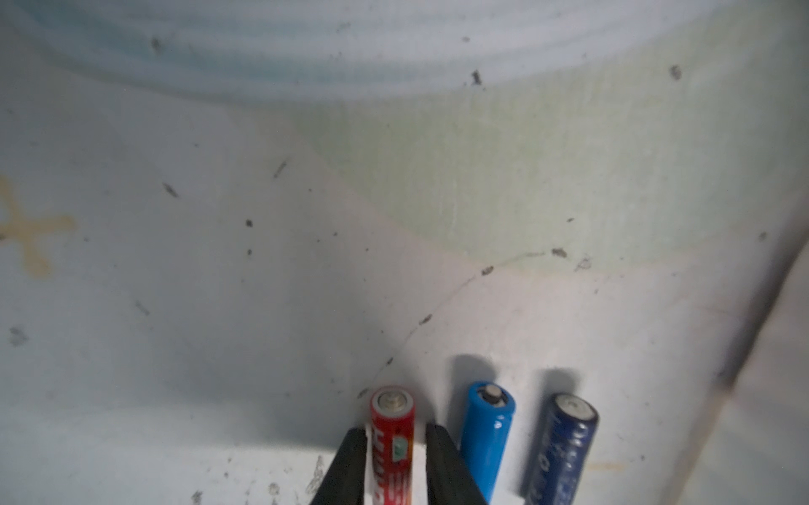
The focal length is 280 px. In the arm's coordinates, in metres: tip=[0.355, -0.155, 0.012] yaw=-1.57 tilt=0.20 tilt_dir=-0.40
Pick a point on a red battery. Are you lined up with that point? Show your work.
Red battery: pixel (392, 400)
Where the gripper would land: (396, 427)
Gap right in the image ≈ -0.002 m
Gap up in the image ≈ 0.016 m
Image right, in the arm's axes = (cos(yaw), sin(yaw)) = (cos(-1.57), sin(-1.57)) = (0.001, -1.000)
Image up, in the arm's axes = (-sin(yaw), cos(yaw)) = (1.000, 0.001)
Move = gap right × image right + gap up × image up = -0.002 × (0.001, -1.000) + 0.016 × (1.000, 0.001) = (0.016, 0.002) m
New position = tip + move = (0.355, -0.155) + (0.016, 0.002) = (0.371, -0.153) m
Length of the move = √(0.016² + 0.002²) = 0.016 m
Lined up (within 0.02 m)? 0.016 < 0.02, so yes
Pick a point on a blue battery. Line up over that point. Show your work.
Blue battery: pixel (490, 402)
Where the gripper would land: (396, 427)
Gap right in the image ≈ 0.028 m
Gap up in the image ≈ 0.015 m
Image right, in the arm's axes = (cos(yaw), sin(yaw)) = (cos(-1.57), sin(-1.57)) = (0.001, -1.000)
Image up, in the arm's axes = (-sin(yaw), cos(yaw)) = (1.000, 0.001)
Move = gap right × image right + gap up × image up = 0.028 × (0.001, -1.000) + 0.015 × (1.000, 0.001) = (0.015, -0.028) m
New position = tip + move = (0.355, -0.155) + (0.015, -0.028) = (0.370, -0.183) m
Length of the move = √(0.015² + (-0.028)²) = 0.032 m
Lined up already (within 0.02 m)? 0.032 ≥ 0.02, so no
